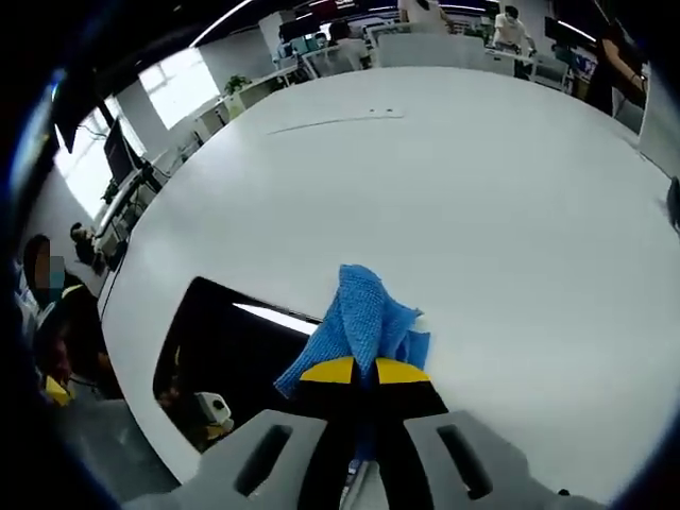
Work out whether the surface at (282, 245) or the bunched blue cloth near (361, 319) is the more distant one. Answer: the surface at (282, 245)
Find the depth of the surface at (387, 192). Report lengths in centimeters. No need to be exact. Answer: 21 cm
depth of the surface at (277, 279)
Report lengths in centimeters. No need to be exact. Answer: 18 cm
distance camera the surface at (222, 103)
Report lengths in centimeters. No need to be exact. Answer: 323 cm
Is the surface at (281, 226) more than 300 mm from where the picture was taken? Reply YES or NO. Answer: NO
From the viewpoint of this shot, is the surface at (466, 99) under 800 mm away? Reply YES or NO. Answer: YES
